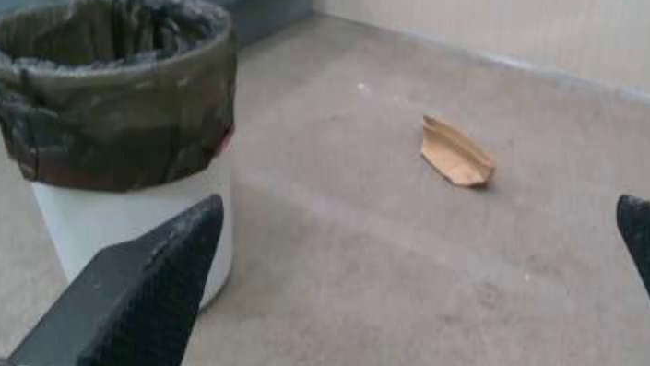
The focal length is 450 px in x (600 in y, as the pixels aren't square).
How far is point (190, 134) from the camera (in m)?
0.437
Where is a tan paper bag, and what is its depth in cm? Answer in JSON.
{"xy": [455, 152], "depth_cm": 90.0}
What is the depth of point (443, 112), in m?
1.062
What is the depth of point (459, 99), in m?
1.132
